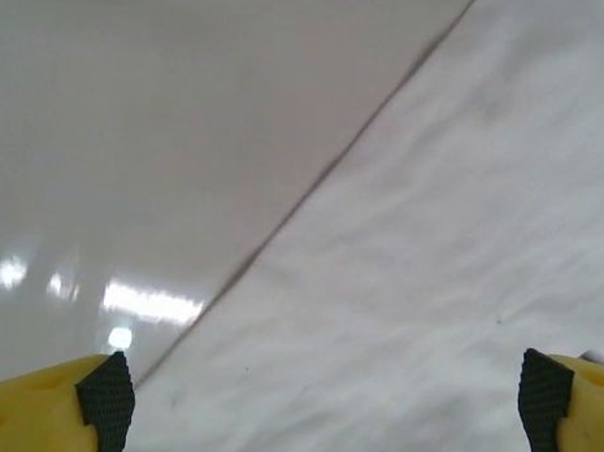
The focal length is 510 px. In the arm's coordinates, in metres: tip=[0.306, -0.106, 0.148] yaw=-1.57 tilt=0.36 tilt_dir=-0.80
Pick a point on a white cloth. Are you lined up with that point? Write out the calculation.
White cloth: at (533, 198)
Going straight down, the gripper lands at: (248, 223)
Offset right in the image ≈ 0.127 m
Offset up in the image ≈ 0.002 m
Image right, in the arm's axes = (cos(yaw), sin(yaw)) = (cos(-1.57), sin(-1.57)) = (0.001, -1.000)
Image up, in the arm's axes = (-sin(yaw), cos(yaw)) = (1.000, 0.001)
Move = offset right × image right + offset up × image up = 0.127 × (0.001, -1.000) + 0.002 × (1.000, 0.001) = (0.002, -0.127) m
New position = tip + move = (0.306, -0.106) + (0.002, -0.127) = (0.308, -0.233) m
Distance to move = √(0.002² + (-0.127)²) = 0.127 m
Lined up (within 0.02 m)? 0.127 ≥ 0.02, so no
